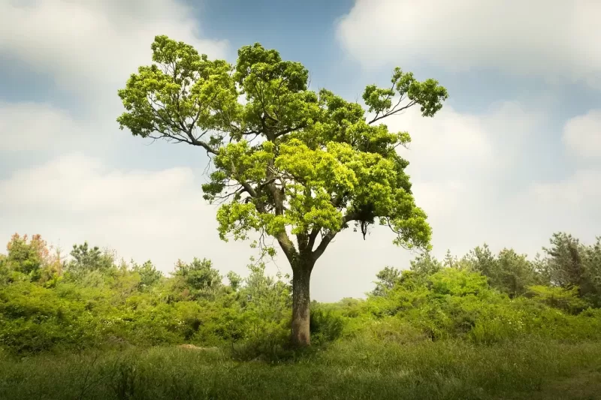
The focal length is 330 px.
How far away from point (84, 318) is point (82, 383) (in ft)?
32.6

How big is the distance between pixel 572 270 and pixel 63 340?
4265 cm

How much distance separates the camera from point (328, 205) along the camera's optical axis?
41.2 ft

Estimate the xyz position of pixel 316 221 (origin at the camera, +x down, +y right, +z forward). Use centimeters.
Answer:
(82, 61, 1245)

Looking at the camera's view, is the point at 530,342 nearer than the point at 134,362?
No

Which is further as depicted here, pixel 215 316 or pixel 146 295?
pixel 146 295

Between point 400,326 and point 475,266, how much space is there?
3142 centimetres

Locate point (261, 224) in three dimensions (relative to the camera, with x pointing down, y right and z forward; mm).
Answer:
(986, -1618, 13609)

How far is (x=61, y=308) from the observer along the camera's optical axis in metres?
14.1

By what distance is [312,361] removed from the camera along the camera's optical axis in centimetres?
1146

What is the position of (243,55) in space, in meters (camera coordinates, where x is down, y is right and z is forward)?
(-6.90, -2.70, 15.80)

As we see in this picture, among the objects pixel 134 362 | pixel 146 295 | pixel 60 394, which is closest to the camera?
pixel 60 394

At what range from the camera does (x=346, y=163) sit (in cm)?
1305

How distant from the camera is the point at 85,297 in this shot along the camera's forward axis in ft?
61.7

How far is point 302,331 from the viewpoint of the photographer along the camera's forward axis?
14172mm

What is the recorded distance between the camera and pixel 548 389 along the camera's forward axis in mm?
6773

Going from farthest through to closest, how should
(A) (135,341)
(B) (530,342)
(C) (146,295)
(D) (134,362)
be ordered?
(C) (146,295)
(A) (135,341)
(B) (530,342)
(D) (134,362)

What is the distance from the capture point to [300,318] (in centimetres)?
1429

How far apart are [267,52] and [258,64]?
950 millimetres

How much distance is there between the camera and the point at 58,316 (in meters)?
14.0

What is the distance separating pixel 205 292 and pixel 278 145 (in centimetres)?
2073

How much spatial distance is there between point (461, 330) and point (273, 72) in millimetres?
14772

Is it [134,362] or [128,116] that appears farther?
[128,116]
